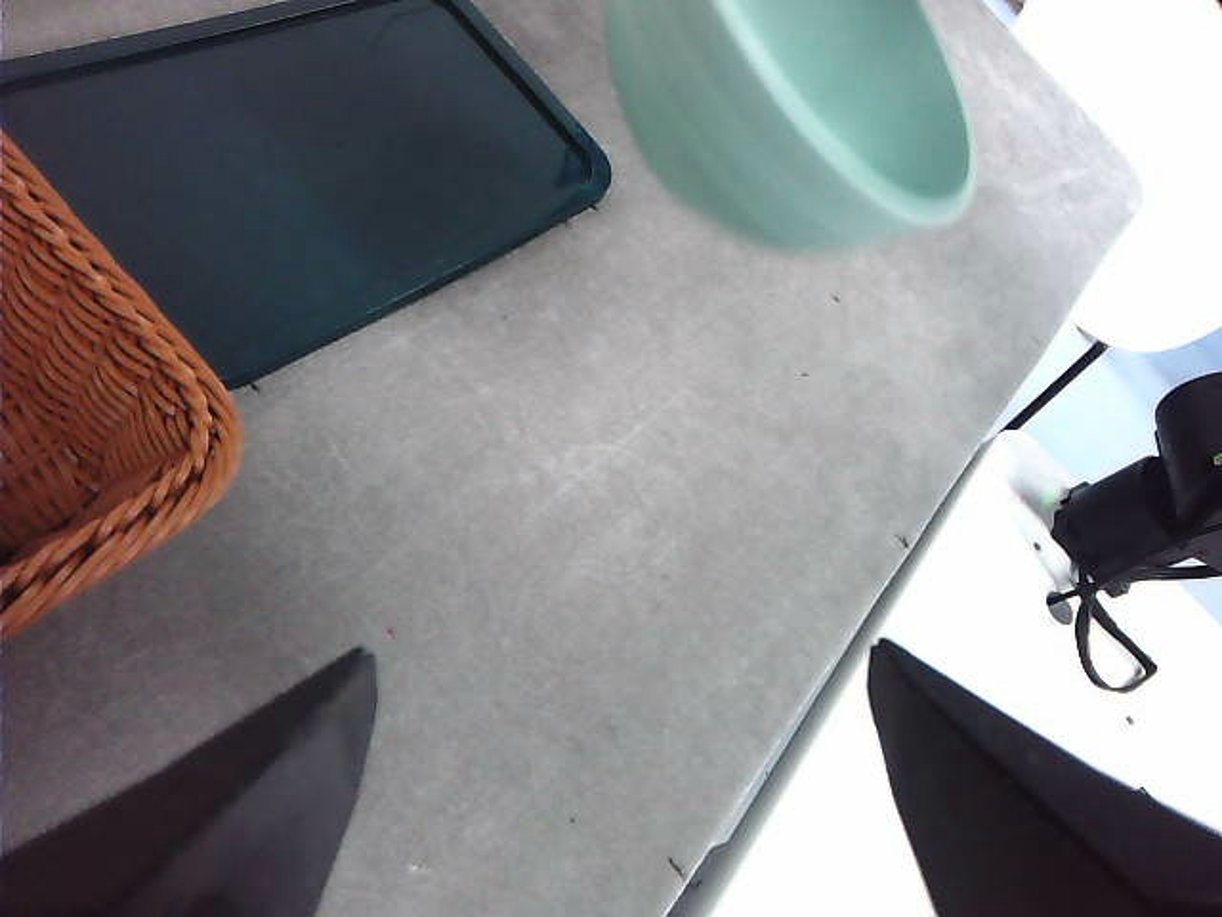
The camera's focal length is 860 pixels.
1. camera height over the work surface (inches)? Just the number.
12.6
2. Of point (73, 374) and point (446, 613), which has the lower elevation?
point (446, 613)
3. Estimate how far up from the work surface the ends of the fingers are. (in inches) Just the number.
8.3
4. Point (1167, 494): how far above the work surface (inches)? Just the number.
3.0
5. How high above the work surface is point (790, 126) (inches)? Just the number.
7.0
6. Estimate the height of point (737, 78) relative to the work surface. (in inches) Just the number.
6.9
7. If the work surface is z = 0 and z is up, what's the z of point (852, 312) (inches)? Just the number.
0.0
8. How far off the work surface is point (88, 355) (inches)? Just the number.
1.6
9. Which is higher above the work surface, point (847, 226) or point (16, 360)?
point (847, 226)
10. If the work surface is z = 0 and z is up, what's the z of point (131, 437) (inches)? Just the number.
1.4
